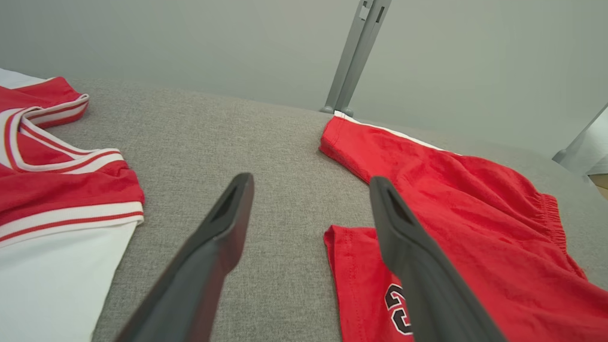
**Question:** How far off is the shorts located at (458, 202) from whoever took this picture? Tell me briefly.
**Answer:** Roughly 0.298 m from the viewpoint.

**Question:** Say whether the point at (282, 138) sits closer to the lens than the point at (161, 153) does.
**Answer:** no

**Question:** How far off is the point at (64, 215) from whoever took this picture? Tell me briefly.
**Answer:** Its depth is about 0.173 m.

